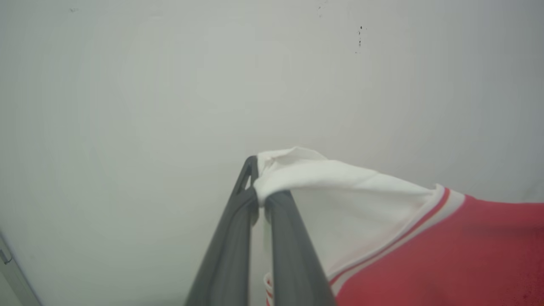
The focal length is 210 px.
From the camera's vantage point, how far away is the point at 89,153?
0.377 m

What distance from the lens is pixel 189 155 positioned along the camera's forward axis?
1.325 feet

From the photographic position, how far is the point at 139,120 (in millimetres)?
376

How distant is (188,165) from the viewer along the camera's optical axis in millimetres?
410

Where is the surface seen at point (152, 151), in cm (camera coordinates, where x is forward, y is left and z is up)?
(39.1, 22.3, -1.1)

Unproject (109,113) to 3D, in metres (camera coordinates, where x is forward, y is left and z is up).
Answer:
(0.366, 0.288, 0.057)

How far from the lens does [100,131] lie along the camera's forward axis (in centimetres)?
37.1

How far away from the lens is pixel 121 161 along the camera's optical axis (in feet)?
1.274

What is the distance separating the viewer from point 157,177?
408 millimetres

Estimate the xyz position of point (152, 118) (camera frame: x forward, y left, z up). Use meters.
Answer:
(0.379, 0.216, 0.049)

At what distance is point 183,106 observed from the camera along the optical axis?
1.249 feet

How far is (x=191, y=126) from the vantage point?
390 millimetres
